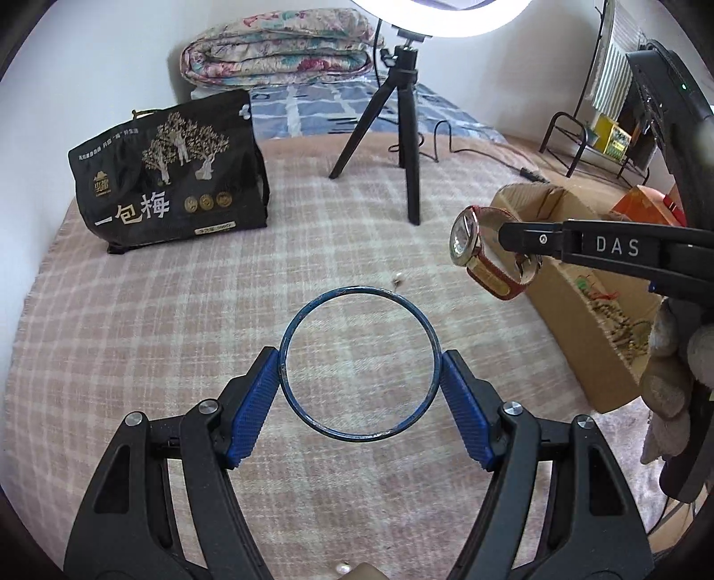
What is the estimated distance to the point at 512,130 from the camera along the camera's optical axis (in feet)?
5.161

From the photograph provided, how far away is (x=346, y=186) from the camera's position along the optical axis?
0.343 meters

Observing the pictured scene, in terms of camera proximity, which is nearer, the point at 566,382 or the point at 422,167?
the point at 566,382

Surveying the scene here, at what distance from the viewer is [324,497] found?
0.447 ft

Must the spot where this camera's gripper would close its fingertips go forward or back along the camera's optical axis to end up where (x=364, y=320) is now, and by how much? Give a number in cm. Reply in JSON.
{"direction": "forward", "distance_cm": 9.3}

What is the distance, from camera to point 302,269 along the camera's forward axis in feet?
0.824

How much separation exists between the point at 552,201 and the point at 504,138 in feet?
1.370

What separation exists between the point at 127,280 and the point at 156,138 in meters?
0.154

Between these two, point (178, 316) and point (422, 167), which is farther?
point (422, 167)

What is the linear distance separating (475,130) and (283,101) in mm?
535

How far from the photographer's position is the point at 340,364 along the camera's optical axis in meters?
0.197

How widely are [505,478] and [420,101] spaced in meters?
0.992

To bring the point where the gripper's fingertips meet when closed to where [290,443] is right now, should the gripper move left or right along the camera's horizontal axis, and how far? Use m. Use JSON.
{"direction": "left", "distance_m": 0.045}

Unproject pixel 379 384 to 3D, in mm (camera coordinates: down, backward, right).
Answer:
(75, -190, 16)

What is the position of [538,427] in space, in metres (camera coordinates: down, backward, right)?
(0.044, -0.060, 0.054)

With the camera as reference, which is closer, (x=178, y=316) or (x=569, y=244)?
(x=569, y=244)

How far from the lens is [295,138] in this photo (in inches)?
16.81

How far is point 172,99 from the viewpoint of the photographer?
0.660m

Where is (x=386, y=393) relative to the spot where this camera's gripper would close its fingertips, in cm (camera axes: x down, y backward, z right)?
(4.6, -5.5, 2.1)

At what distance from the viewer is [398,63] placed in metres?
0.217

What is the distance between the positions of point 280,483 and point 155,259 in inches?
10.06

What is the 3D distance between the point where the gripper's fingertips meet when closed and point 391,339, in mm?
88

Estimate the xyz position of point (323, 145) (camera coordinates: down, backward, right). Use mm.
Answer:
(-225, -415, -57)

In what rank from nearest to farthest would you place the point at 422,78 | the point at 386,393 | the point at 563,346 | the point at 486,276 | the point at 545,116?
the point at 486,276, the point at 386,393, the point at 563,346, the point at 422,78, the point at 545,116

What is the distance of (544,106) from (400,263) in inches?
86.17

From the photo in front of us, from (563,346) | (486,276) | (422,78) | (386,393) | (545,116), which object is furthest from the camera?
(545,116)

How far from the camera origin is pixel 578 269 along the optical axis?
0.904 feet
